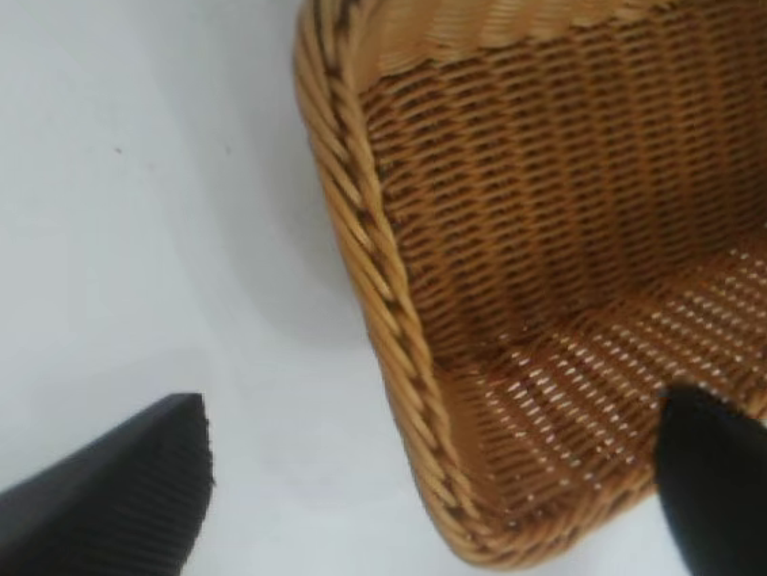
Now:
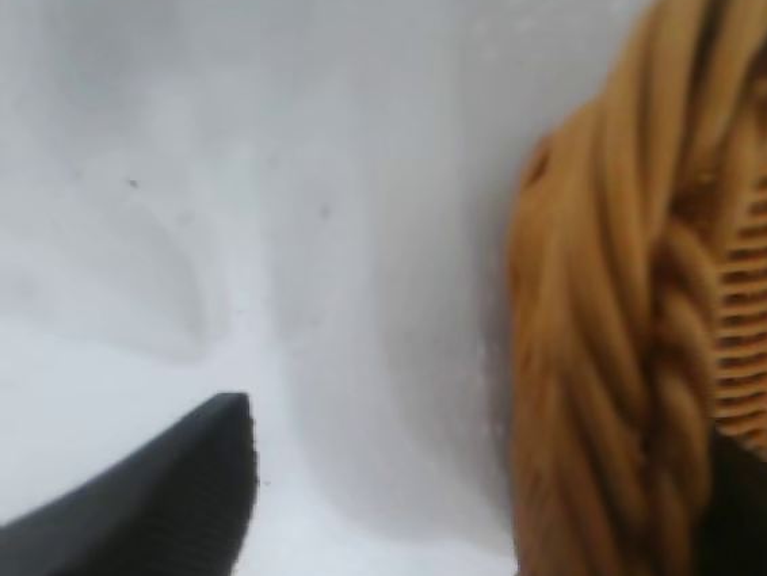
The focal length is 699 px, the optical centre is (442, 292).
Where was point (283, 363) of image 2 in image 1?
[219, 242]
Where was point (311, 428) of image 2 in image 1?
[244, 282]
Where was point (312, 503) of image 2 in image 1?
[256, 330]
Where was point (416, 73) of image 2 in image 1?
[260, 55]
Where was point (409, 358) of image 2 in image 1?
[297, 230]
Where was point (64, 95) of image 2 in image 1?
[60, 100]
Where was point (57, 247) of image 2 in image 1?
[72, 188]
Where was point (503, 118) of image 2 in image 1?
hidden
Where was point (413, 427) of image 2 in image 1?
[310, 274]
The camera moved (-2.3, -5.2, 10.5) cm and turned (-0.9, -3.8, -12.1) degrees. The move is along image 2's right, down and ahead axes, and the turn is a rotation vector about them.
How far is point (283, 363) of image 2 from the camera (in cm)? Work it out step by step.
Match in image 1: (219, 242)
Lens distortion: small
Corrected for the turn = (219, 242) rotated by (0.9, 3.8, 12.1) degrees = (285, 192)
Parallax in y = 192 − 363 = -171 px
Pixels from centre = 192 − 292 = -100 px
Depth = (focal length × move down − pixels from centre × move ahead) / parallax = (699 × (-5.2) − (-100) × 10.5) / (-171) = (-3634.8 − (-1050)) / (-171) = -2584.8 / (-171) = 15.1 cm
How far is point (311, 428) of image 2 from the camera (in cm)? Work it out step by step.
Match in image 1: (244, 282)
Lens distortion: small
Corrected for the turn = (244, 282) rotated by (0.9, 3.8, 12.1) degrees = (300, 236)
Parallax in y = 236 − 428 = -192 px
Pixels from centre = 236 − 292 = -56 px
Depth = (focal length × move down − pixels from centre × move ahead) / parallax = (699 × (-5.2) − (-56) × 10.5) / (-192) = (-3634.8 − (-588)) / (-192) = -3046.8 / (-192) = 15.9 cm
